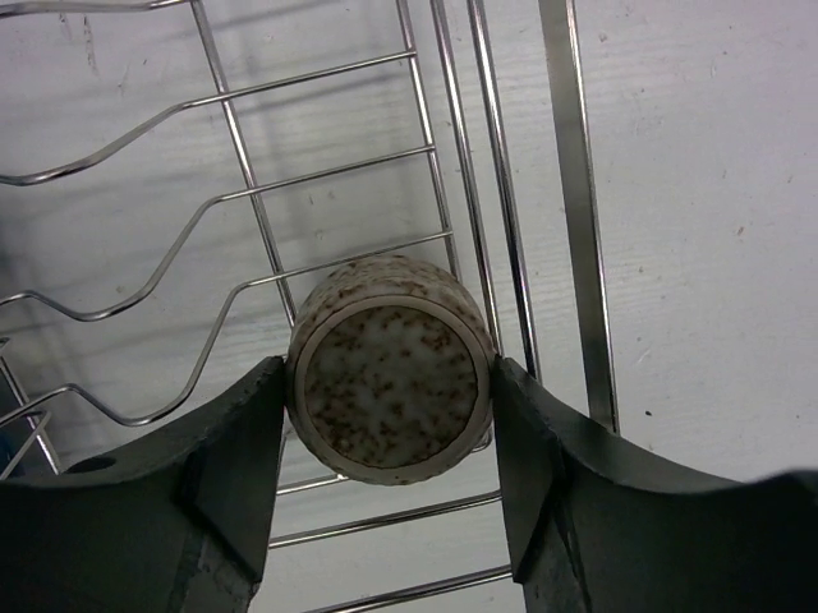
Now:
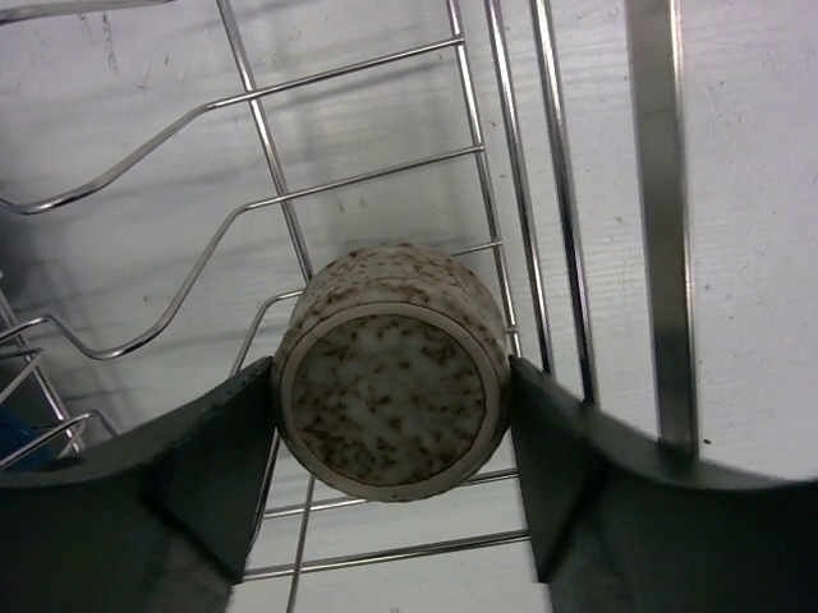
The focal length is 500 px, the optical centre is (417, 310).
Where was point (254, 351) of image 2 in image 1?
[224, 340]
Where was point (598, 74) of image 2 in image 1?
[532, 85]
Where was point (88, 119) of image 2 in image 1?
[65, 115]
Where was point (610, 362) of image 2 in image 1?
[552, 340]
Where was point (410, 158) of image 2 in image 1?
[371, 156]
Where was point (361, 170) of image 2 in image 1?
[326, 166]
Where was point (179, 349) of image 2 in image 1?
[149, 338]
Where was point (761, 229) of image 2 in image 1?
[673, 219]
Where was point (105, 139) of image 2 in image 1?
[81, 135]
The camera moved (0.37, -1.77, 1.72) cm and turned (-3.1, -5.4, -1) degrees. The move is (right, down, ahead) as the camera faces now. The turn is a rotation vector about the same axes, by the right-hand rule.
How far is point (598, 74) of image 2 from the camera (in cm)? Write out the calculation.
In image 1: (532, 85)
Lens distortion: small
Corrected for the turn = (532, 85) rotated by (3.1, 5.4, 1) degrees = (591, 47)
Parallax in y = 47 - 74 = -27 px
Pixels from centre = 47 - 310 = -263 px
Depth = (focal length × move down - pixels from centre × move ahead) / parallax = (500 × (-1.77) - (-263) × 1.72) / (-27) = (-885 - (-452.36)) / (-27) = -432.64 / (-27) = 16.0 cm
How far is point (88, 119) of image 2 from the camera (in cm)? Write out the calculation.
In image 1: (65, 115)
Lens distortion: small
Corrected for the turn = (65, 115) rotated by (3.1, 5.4, 1) degrees = (128, 90)
Parallax in x = 128 - 88 = 40 px
Pixels from centre = 128 - 417 = -289 px
Depth = (focal length × move right - pixels from centre × move ahead) / parallax = (500 × 0.37 - (-289) × 1.72) / 40 = (185 - (-497.08)) / 40 = 682.08 / 40 = 17.1 cm
